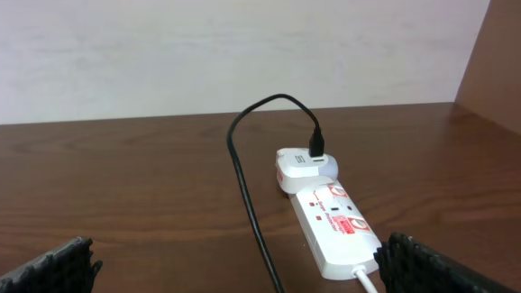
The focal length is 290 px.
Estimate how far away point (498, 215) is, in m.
0.342
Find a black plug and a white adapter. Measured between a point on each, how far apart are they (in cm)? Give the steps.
Black plug: pixel (317, 141), depth ≈ 34.9 cm
White adapter: pixel (342, 239), depth ≈ 28.2 cm
Difference in the image plane ≈ 9.9 cm
Depth difference = 34.9 - 28.2 = 6.7 cm
Straight-line distance = √(difference in the image plane² + depth difference²) = √(9.9² + 6.7²) = 12.0 cm
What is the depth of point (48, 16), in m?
0.489
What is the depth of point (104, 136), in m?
0.538
